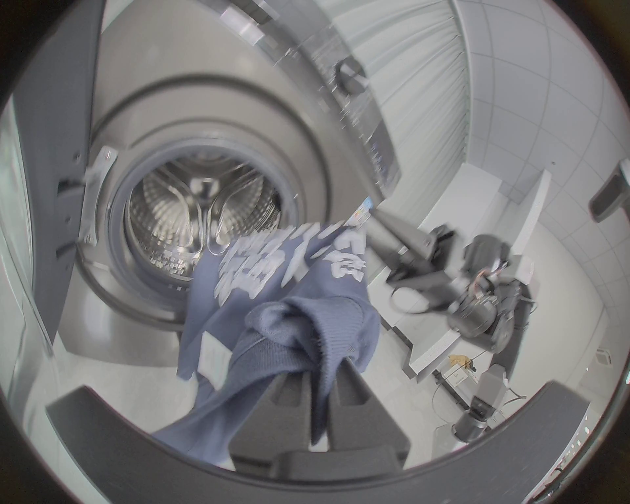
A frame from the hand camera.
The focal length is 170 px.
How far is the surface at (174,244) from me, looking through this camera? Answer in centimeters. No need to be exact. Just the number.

45

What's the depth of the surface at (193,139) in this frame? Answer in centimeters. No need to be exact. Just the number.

15

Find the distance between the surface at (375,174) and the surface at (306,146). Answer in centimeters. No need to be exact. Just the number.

17

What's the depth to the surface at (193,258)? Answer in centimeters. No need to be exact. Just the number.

53

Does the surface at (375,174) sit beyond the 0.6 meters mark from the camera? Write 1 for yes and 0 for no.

0

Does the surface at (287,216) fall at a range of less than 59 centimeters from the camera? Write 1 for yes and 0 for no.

1

